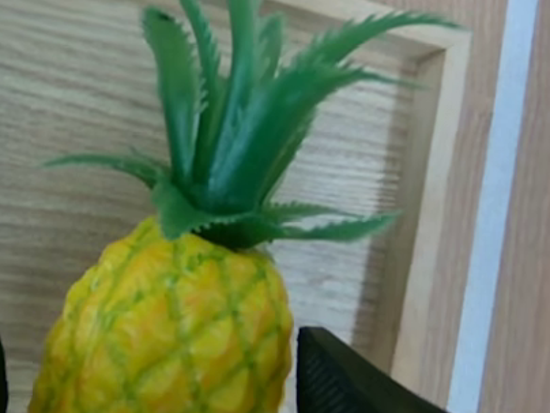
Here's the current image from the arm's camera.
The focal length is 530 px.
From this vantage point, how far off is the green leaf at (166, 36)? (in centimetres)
about 10.8 centimetres

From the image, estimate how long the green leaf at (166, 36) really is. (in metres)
about 0.032 metres

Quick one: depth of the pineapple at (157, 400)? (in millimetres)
about 102 millimetres

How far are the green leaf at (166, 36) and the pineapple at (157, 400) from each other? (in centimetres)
about 7.2 centimetres

